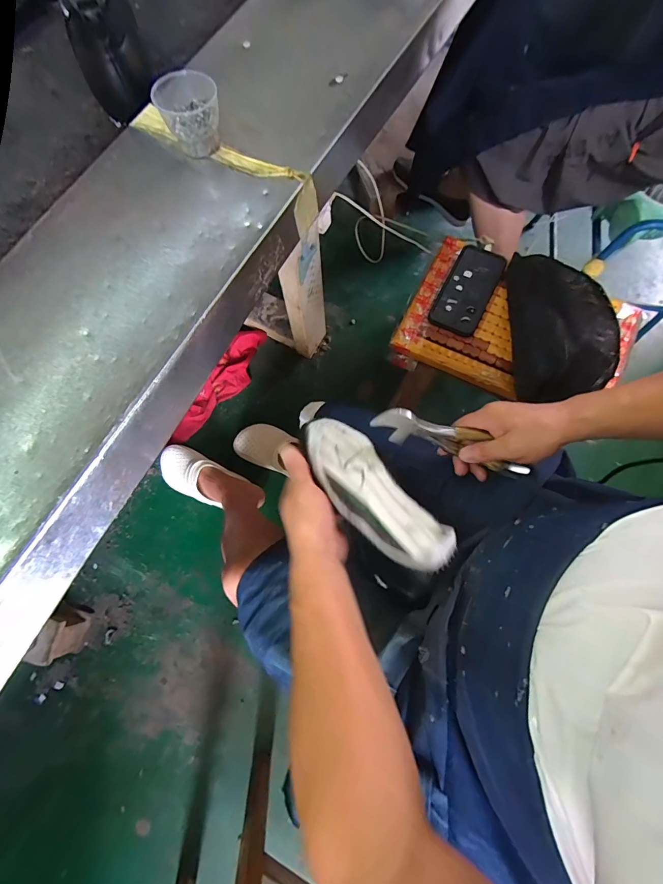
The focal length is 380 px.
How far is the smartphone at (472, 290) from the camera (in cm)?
64.1
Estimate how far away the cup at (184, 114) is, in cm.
40.0
